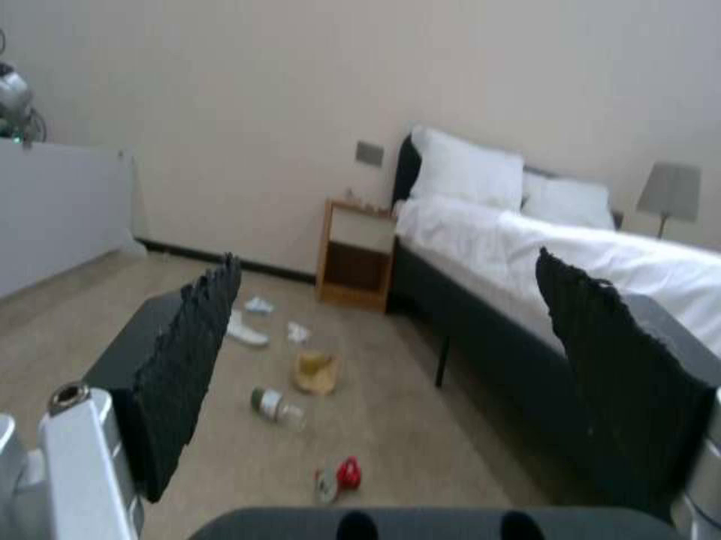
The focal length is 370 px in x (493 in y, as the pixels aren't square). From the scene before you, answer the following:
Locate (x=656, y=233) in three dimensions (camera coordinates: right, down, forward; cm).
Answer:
(229.7, -20.9, 282.4)

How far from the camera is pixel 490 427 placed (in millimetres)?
1281

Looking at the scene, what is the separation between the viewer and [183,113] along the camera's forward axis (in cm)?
210.6

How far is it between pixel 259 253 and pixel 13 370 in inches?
54.88

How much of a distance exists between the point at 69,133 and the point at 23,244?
0.98 metres

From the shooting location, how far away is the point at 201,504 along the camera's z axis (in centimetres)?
73.5

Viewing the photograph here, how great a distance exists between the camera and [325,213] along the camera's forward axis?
2214 mm

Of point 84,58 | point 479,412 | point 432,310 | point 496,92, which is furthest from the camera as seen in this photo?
point 496,92

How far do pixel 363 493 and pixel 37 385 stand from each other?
853 mm

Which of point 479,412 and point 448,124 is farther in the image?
point 448,124

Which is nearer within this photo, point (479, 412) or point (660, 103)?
point (479, 412)

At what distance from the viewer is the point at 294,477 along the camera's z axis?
868 mm

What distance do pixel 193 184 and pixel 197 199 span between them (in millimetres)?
73

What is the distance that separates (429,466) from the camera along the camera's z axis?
1.02m

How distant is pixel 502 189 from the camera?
223.5 cm

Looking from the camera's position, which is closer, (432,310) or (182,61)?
(432,310)

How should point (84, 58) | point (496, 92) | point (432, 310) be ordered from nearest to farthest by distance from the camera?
point (432, 310) → point (84, 58) → point (496, 92)

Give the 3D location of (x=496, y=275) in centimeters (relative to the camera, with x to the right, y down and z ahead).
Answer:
(40.9, 1.4, 110.6)

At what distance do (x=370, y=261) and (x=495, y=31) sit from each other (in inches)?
54.60

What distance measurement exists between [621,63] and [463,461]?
8.423 ft

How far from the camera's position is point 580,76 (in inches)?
97.84

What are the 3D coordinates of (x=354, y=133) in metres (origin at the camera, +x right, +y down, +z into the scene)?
(-0.046, -0.651, 2.315)

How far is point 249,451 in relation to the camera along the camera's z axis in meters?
0.90
